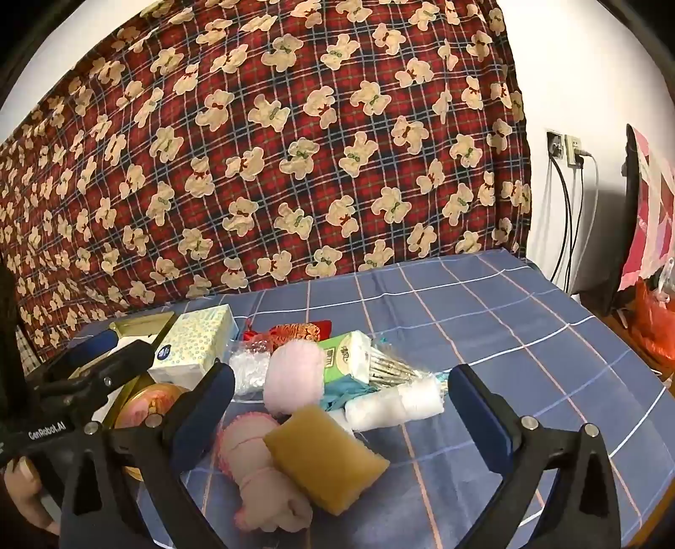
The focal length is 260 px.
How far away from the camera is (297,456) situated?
12.4 centimetres

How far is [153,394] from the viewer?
201 mm

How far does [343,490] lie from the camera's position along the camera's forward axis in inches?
4.35

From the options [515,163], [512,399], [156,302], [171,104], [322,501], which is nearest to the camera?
[322,501]

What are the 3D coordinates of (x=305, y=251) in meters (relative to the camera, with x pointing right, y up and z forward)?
(-0.069, 0.077, 0.498)

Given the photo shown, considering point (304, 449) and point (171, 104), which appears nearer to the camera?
point (304, 449)

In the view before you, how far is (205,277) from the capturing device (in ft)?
1.592

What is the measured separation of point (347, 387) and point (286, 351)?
0.067m

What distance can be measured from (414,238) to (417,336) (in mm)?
248

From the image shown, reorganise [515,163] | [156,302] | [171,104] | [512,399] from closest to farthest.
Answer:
[512,399], [171,104], [515,163], [156,302]

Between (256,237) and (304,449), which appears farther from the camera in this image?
(256,237)

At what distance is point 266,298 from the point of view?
18.34 inches

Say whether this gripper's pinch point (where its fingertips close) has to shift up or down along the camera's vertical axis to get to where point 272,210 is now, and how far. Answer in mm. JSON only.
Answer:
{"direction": "up", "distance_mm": 183}

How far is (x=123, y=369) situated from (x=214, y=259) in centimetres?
40.2

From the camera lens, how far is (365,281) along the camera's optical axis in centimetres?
47.7

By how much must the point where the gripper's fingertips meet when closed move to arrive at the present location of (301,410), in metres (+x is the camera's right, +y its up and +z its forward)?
(-0.024, -0.034, 0.010)

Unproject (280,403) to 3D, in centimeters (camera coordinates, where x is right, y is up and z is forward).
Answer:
(-5.5, -10.3, 21.9)

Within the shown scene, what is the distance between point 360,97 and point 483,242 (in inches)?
15.85

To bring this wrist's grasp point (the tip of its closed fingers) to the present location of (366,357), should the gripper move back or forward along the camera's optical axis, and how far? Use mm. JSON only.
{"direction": "forward", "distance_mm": 109}

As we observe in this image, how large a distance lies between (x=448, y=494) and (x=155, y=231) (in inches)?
23.34

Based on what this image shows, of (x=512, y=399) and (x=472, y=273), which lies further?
(x=472, y=273)

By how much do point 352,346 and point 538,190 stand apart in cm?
61.7

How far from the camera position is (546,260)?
557 mm

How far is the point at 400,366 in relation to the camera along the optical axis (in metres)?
0.239

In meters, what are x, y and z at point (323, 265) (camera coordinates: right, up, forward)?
(-0.033, 0.051, 0.517)

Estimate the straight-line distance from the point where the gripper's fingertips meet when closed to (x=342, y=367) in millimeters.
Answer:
104

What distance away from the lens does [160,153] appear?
0.339m
